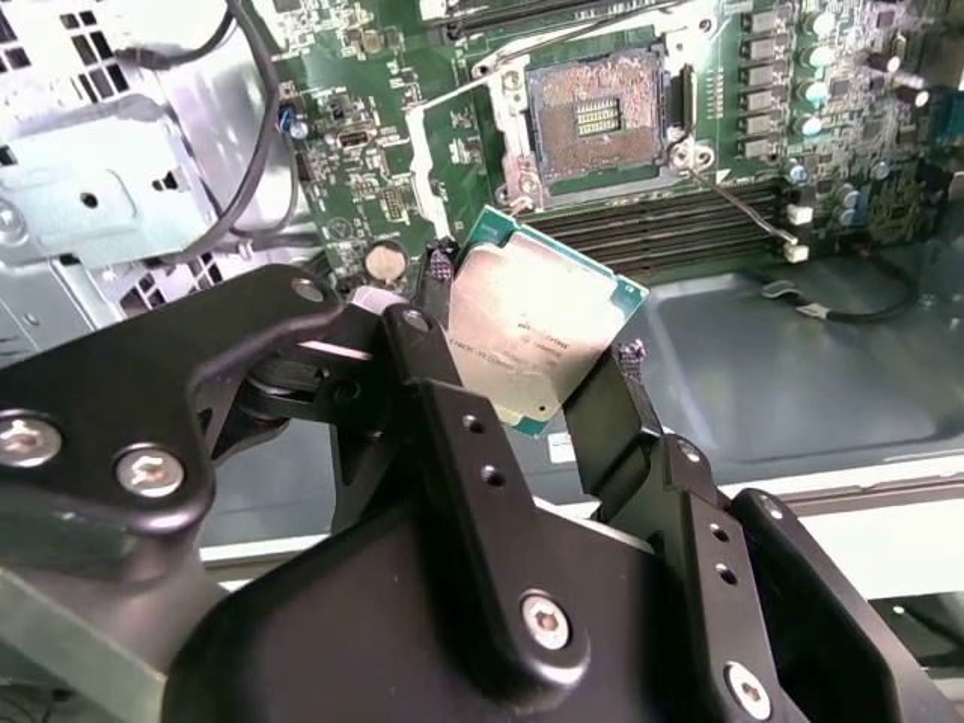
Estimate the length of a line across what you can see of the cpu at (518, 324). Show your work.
Actual span ~ 4.2 cm
Endpoints: (451, 288), (593, 365)
Apparent span = sqrt((593 - 451)**2 + (365 - 288)**2) = 162 px
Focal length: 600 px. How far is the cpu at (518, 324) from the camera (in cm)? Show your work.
Depth = focal length * actual span / apparent span = 600 * 4.2 / 162 = 15.6 cm
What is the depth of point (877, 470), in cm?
18.6
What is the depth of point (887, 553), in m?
0.20
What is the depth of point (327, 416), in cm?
10.9
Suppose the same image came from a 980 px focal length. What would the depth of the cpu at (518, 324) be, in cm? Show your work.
Depth = focal length * actual span / apparent span = 980 * 4.2 / 162 = 25.4 cm
